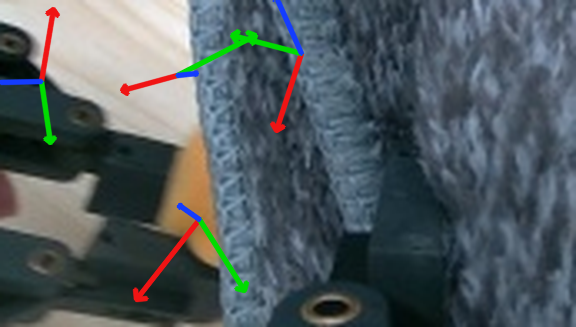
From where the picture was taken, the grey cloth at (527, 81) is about 3.0 inches away.
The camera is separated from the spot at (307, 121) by 4.1 inches.
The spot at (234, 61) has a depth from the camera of 4.3 inches.
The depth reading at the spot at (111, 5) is 11.8 inches.
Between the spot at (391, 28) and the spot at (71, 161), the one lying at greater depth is the spot at (71, 161).
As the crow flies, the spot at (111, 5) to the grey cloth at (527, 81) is 9.8 inches.
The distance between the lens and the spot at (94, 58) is 11.4 inches.
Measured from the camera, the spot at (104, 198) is 7.0 inches away.
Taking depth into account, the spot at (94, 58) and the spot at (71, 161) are 4.8 inches apart.
